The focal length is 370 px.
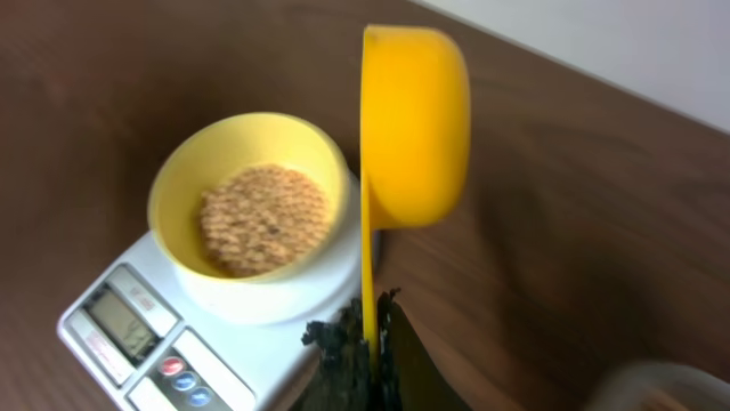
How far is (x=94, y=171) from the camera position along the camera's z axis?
1.094 ft

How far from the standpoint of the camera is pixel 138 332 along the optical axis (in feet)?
0.82

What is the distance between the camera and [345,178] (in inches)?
9.02

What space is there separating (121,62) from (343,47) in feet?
0.80

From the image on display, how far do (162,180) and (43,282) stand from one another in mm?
152

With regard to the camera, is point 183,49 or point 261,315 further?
point 183,49

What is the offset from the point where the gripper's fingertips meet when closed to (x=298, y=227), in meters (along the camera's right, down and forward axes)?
(-0.043, -0.018, 0.160)

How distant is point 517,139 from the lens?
1.150 ft

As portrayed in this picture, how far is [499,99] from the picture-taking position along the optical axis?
0.37m

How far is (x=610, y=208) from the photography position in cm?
31.6

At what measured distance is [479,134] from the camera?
1.160 feet

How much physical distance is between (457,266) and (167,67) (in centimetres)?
36.3

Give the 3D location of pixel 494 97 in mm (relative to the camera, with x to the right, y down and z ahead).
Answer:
(135, -108, 376)

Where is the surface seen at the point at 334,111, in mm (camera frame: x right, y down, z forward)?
(-27, -91, 367)

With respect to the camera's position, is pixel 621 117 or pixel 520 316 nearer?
pixel 520 316

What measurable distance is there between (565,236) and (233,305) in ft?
0.86

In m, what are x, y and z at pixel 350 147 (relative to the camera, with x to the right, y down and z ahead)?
(-0.010, -0.052, 0.346)

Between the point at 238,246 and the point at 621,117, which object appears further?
the point at 621,117

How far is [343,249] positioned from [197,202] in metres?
0.11

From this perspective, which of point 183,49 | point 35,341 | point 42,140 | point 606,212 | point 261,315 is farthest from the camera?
point 183,49

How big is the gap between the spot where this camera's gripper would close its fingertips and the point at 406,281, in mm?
195

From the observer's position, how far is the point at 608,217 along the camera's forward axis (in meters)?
0.31

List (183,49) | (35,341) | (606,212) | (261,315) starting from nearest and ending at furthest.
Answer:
(261,315) < (35,341) < (606,212) < (183,49)

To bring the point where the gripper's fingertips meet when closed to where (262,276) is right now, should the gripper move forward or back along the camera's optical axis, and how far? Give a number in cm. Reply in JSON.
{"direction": "forward", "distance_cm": 10.9}

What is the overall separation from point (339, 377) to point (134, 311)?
0.25 meters

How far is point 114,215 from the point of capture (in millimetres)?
313

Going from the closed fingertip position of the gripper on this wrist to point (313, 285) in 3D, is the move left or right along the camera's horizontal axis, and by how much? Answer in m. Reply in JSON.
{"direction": "left", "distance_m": 0.032}
